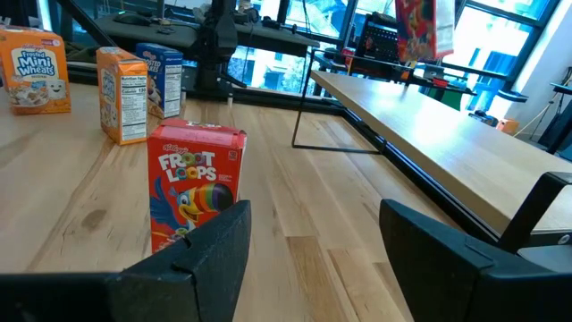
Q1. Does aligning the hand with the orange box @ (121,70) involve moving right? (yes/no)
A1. No

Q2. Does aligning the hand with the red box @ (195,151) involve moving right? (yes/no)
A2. No

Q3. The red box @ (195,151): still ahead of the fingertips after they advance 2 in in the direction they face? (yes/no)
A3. Yes

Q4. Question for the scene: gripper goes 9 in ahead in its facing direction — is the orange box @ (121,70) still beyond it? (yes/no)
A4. Yes

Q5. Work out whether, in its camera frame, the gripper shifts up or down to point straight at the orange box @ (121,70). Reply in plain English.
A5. Judging by the wrist camera, the tool tip reaches alignment with the orange box @ (121,70) by moving up.

